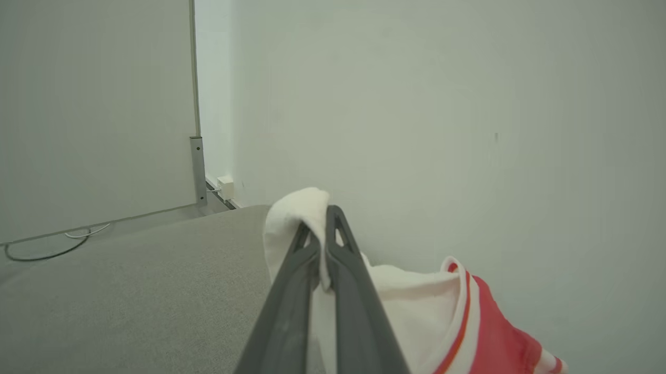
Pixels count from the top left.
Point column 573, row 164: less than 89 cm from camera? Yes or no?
Yes
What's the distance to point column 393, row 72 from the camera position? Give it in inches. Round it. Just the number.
22
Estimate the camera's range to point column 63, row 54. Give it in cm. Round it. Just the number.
63
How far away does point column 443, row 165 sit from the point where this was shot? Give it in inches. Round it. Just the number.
20
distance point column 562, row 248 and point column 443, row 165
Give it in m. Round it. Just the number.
0.23
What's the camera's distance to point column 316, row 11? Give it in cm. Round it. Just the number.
67
